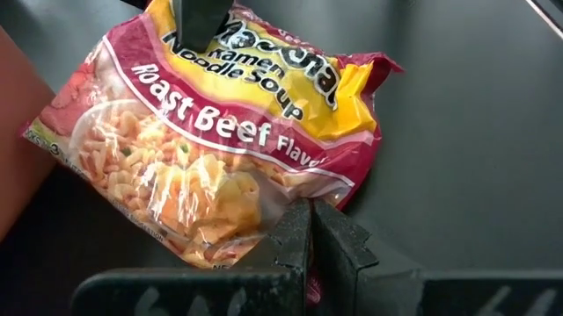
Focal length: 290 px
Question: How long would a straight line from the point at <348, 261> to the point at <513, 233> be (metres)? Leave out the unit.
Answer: 0.078

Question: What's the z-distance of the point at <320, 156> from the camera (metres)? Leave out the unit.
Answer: 0.110

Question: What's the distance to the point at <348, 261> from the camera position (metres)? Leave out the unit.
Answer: 0.063

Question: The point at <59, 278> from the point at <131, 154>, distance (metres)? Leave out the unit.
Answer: 0.064

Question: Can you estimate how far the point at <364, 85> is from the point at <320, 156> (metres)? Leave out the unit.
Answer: 0.039

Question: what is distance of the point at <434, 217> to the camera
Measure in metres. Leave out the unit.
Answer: 0.107

